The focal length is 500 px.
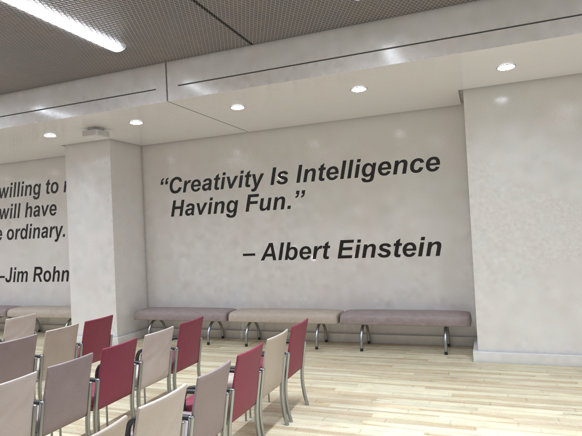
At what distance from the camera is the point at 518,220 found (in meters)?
6.30

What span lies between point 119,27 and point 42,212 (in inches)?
247

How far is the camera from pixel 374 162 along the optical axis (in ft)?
25.7

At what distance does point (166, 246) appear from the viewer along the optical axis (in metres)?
9.20

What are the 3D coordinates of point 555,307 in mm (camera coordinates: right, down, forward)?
(3221, 1087, 6150)

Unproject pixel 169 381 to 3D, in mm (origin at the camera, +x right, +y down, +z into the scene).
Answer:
(-1228, 1647, 5077)

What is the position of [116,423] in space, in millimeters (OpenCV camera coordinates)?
(-852, 1005, 2465)

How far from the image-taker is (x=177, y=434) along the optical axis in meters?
3.04

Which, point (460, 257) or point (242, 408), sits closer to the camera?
point (242, 408)

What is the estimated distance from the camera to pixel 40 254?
406 inches

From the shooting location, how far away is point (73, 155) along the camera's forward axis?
8911mm

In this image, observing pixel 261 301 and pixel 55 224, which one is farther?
pixel 55 224

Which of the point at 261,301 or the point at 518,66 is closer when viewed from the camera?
the point at 518,66

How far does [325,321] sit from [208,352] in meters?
1.84

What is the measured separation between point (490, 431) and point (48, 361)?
4.30 metres

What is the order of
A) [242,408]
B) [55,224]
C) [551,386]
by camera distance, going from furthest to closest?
1. [55,224]
2. [551,386]
3. [242,408]

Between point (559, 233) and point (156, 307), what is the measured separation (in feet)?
21.0

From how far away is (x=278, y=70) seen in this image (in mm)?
5830

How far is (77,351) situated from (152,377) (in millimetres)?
1274

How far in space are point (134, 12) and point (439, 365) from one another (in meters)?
5.35

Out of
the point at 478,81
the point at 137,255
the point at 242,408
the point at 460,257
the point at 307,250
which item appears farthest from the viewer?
the point at 137,255

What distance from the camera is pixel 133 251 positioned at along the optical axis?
29.7 ft

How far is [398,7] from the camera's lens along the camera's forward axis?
5.12 meters
